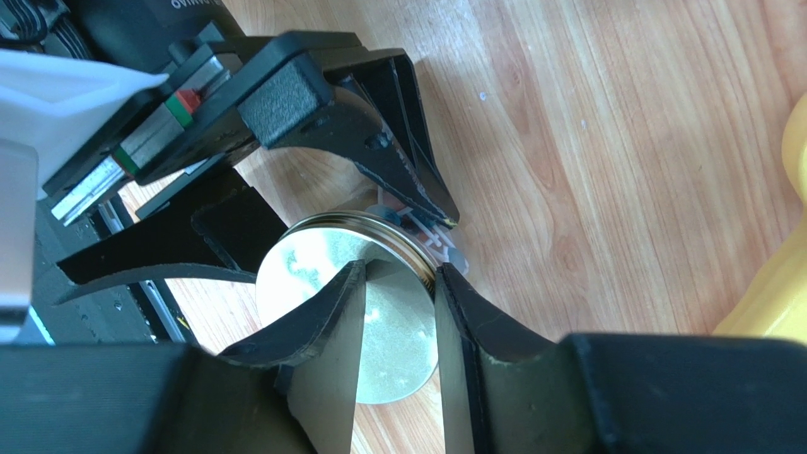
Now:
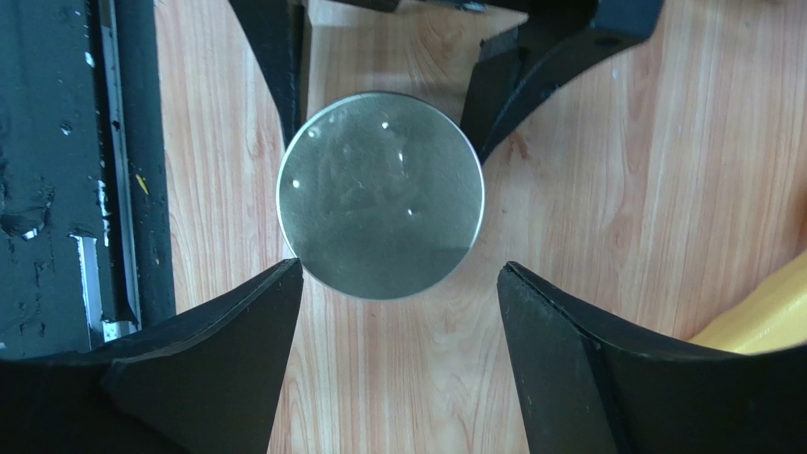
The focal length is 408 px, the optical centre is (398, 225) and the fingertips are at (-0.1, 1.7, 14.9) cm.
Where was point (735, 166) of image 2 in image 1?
[673, 137]
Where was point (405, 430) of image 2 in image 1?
out of view
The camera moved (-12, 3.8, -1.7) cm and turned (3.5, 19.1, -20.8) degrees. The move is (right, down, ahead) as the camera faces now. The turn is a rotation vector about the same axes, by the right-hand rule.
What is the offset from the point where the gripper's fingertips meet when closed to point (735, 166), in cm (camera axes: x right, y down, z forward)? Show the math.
Same point in image 1: (673, 137)
Lens distortion: small
With the camera's turn undone = (673, 137) rotated by (-3.5, -19.1, 20.8) degrees = (514, 239)
Parallax in x = 514 - 735 = -221 px
Pixels from centre = 514 - 398 = 116 px
Depth = (focal length * move right - pixels from centre * move ahead) / parallax = (408 * (-12) - 116 * (-1.7)) / (-221) = (-4896 - (-197.2)) / (-221) = -4698.8 / (-221) = 21.3 cm
Right of the camera: about 17.9 cm
Down from the camera: about -3.2 cm
From the fingertips = (right, down, depth) - fingertips = (17.9, -3.2, 21.3) - (-0.1, 1.7, 14.9) = (18.0, -4.9, 6.4) cm
Between the fingers? no
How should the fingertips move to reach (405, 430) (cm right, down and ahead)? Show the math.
Same point in image 1: out of view, so can't triangulate
Depth: about 25.3 cm
Right of the camera = (x - centre x) * depth / focal length = (405 - 398) * 25.3 / 408 = 0.4 cm
Down from the camera = (y - centre y) * depth / focal length = (430 - 225) * 25.3 / 408 = 12.7 cm
From the fingertips = (right, down, depth) - fingertips = (0.4, 12.7, 25.3) - (-0.1, 1.7, 14.9) = (0.5, 11.0, 10.4) cm
Between the fingers? no
